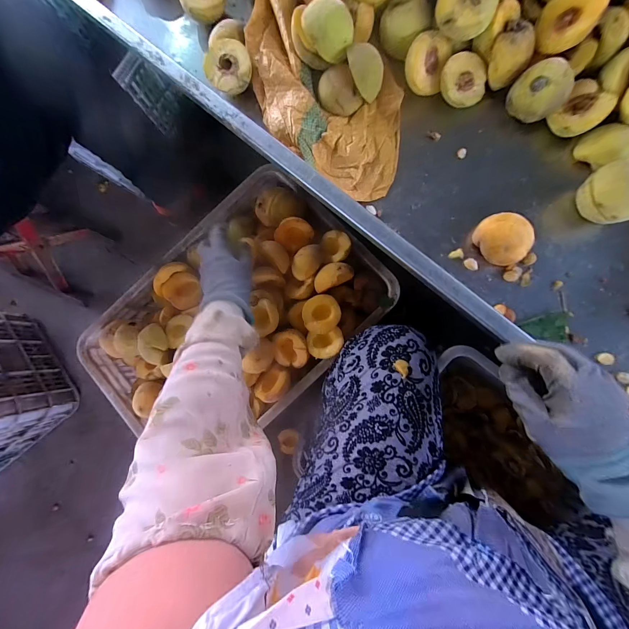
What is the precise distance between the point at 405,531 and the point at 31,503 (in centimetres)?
116.0

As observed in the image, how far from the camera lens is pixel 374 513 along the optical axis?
12.59 inches

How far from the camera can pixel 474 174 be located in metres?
0.384

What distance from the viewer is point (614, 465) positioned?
0.704 ft

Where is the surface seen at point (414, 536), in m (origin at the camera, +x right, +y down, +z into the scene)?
(0.083, 0.185, 0.237)

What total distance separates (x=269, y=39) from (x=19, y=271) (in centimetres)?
98.4

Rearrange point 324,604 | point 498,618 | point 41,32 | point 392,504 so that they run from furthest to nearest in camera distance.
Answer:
point 41,32
point 392,504
point 498,618
point 324,604

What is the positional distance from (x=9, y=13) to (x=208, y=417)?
2.267 ft

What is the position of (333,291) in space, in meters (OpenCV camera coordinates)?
(0.033, -0.041, 0.505)

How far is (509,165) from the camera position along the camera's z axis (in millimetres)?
386

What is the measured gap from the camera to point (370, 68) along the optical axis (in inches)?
14.14

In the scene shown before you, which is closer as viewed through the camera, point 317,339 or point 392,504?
point 392,504

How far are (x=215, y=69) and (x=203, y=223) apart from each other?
0.237 metres

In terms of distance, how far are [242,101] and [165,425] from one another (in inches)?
17.37

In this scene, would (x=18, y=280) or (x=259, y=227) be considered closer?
(x=259, y=227)

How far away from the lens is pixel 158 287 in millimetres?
522

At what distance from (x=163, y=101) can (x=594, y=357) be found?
1.022 m

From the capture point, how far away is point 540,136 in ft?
1.289

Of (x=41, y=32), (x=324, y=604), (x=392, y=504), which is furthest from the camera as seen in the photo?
(x=41, y=32)

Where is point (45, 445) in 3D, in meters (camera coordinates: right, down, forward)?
(-0.791, 0.385, 0.837)

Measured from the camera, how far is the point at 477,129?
0.391 metres

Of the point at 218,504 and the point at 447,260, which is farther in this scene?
the point at 447,260

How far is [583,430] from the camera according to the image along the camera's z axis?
8.68 inches
